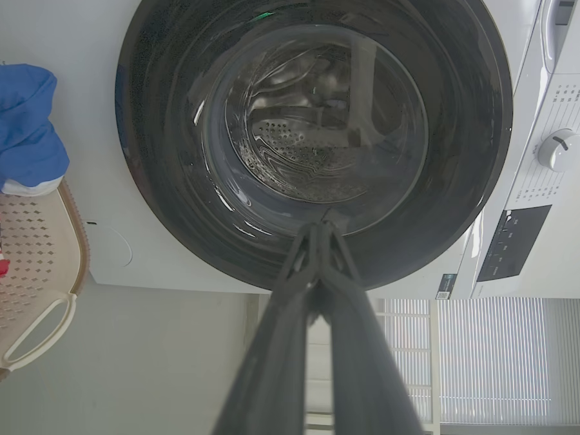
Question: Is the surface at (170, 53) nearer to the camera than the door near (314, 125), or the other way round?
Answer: surface at (170, 53)

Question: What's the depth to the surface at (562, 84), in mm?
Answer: 358

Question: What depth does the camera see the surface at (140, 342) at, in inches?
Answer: 35.2

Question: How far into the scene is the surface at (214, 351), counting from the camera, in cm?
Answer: 138.5

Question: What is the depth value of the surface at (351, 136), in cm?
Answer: 46.7

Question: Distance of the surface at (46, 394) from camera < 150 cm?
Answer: Yes.

